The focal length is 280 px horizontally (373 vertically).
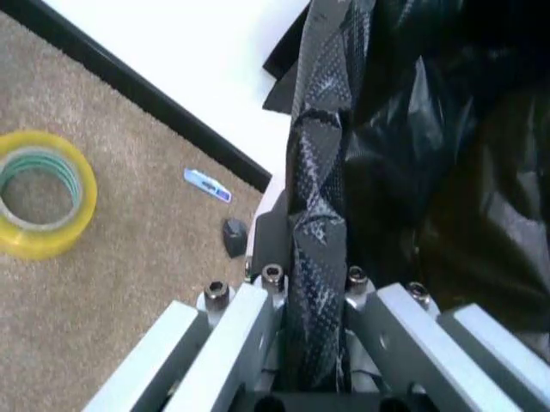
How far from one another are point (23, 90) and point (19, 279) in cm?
20.5

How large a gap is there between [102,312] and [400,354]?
0.426 metres

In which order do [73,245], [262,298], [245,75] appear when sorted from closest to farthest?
[262,298], [73,245], [245,75]

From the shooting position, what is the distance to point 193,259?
19.80 inches

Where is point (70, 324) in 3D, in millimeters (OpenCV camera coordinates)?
(-265, 116, 362)

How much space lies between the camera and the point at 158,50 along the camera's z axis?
439 millimetres

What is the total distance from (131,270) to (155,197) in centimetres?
10.4

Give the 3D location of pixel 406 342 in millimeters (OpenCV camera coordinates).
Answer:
(33, 25, 69)

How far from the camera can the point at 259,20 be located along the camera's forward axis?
39.8 cm

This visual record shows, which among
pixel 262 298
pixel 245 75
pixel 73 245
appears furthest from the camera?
pixel 245 75

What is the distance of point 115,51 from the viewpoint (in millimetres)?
445

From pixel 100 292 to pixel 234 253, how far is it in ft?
0.779

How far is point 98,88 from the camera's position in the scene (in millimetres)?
466

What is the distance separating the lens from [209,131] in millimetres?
547

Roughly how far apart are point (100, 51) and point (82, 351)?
0.339 meters

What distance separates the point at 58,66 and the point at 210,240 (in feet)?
1.060

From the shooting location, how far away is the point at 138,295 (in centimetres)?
42.6

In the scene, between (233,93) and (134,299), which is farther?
(233,93)

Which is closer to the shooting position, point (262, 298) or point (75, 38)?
point (262, 298)

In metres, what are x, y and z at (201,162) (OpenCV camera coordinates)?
(-0.146, -0.069, 0.569)

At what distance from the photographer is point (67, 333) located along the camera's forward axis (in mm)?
357

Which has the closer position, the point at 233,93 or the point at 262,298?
the point at 262,298

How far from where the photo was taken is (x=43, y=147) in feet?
1.180
